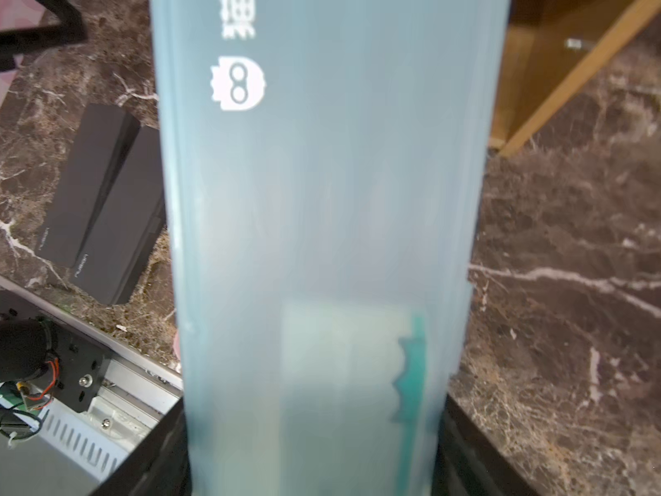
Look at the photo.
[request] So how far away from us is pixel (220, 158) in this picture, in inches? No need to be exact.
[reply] approximately 2 inches
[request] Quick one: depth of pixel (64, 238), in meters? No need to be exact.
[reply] approximately 0.30 meters
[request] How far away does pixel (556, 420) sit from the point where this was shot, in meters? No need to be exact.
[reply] approximately 0.25 meters
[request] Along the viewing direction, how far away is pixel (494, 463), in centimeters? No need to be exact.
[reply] approximately 7 centimeters
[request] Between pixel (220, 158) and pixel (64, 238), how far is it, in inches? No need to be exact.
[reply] approximately 15 inches
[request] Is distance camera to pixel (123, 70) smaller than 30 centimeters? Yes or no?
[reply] no
